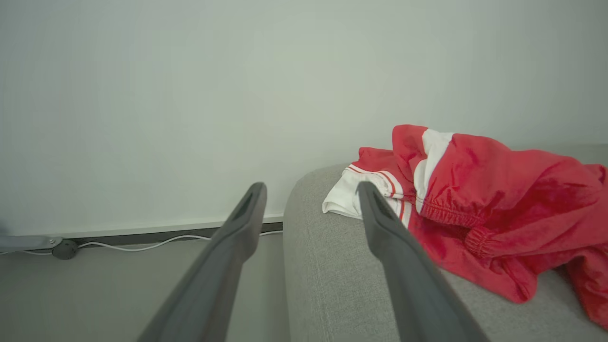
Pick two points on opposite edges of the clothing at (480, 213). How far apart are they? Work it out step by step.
Actual size: about 13.2 cm
Endpoints: (462, 276), (501, 144)
Size in the image = sqrt((501 - 462)^2 + (276 - 144)^2) = 138 px
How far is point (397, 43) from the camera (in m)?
0.466
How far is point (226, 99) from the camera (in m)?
0.489
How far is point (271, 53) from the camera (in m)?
0.452
